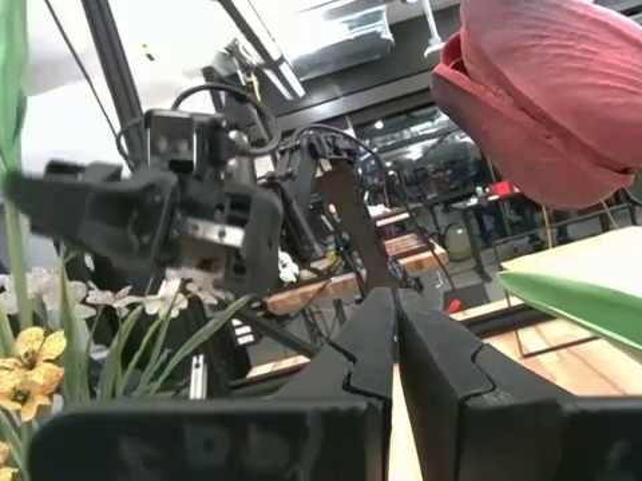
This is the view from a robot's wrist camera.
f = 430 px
How far into the scene is pixel [475, 23], counting from the camera? Measure in centimeters.

Depth: 7.6 centimetres.

i need the depth for the dark maroon tulip at [565, 94]
Measure in centimeters.

Somewhere near 6.8 centimetres.

So is pixel [14, 171] further from the camera than 10 centimetres, would you say?

yep

